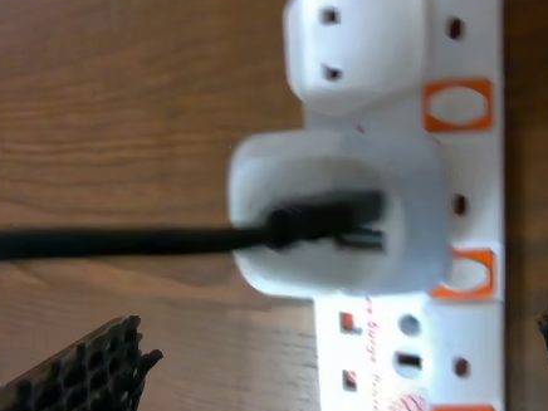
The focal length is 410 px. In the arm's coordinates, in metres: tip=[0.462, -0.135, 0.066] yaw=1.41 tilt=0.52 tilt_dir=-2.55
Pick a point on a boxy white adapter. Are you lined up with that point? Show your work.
Boxy white adapter: at (395, 28)
Where the gripper would land: (396, 268)
Offset right in the picture ≈ 0.006 m
Offset up in the picture ≈ 0.083 m
Picture right, in the arm's axes = (cos(yaw), sin(yaw)) = (cos(1.41), sin(1.41)) = (0.160, 0.987)
Picture up, in the arm's axes = (-sin(yaw), cos(yaw)) = (-0.987, 0.160)
Move = offset right × picture right + offset up × picture up = 0.006 × (0.160, 0.987) + 0.083 × (-0.987, 0.160) = (-0.081, 0.019) m
New position = tip + move = (0.462, -0.135) + (-0.081, 0.019) = (0.381, -0.116) m
Distance to move = √((-0.081)² + 0.019²) = 0.083 m
Lined up (within 0.02 m)? 0.083 ≥ 0.02, so no
